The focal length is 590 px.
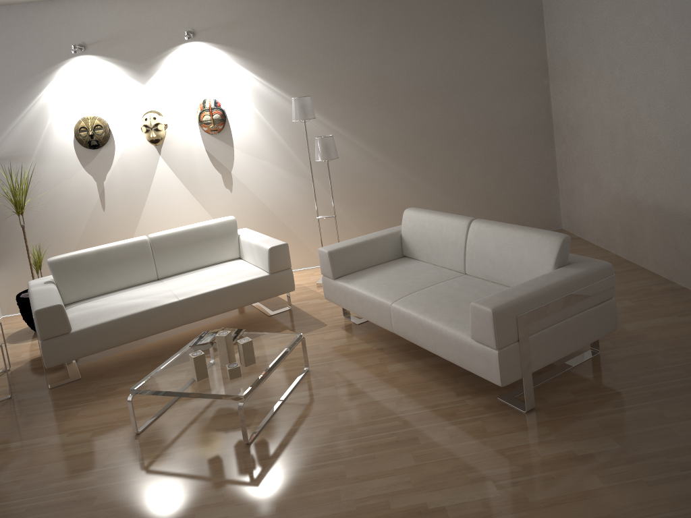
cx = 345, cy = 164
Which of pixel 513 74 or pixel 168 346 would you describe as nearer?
pixel 168 346

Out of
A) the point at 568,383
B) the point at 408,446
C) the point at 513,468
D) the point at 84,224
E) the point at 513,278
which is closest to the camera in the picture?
the point at 513,468

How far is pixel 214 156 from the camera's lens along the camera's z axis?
5.56 meters

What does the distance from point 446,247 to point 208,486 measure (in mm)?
2054

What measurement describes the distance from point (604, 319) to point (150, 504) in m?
2.42

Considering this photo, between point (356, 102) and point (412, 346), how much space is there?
2.57m

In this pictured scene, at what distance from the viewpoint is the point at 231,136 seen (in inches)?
219

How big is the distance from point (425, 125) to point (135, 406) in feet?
11.5

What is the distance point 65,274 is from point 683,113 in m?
4.46

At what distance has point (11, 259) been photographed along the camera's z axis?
18.0 ft

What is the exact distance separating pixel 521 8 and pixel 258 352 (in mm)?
4093

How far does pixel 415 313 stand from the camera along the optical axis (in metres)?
3.35

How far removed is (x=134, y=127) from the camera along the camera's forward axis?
5.45m

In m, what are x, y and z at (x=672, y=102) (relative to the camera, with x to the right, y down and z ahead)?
(2.21, -0.42, 4.00)

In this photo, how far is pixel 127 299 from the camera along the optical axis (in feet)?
13.9

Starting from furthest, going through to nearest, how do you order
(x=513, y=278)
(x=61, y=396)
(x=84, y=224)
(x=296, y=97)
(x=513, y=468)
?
1. (x=84, y=224)
2. (x=296, y=97)
3. (x=61, y=396)
4. (x=513, y=278)
5. (x=513, y=468)

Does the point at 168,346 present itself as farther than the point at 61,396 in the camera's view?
Yes

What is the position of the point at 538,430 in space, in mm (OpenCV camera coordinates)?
(900, 1239, 2750)

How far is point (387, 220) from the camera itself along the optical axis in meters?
5.80

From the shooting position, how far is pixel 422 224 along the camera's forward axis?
423cm

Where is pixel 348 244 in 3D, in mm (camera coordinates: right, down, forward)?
(22, 576, 4250)

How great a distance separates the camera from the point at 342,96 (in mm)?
5615

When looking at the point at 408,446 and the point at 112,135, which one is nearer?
the point at 408,446
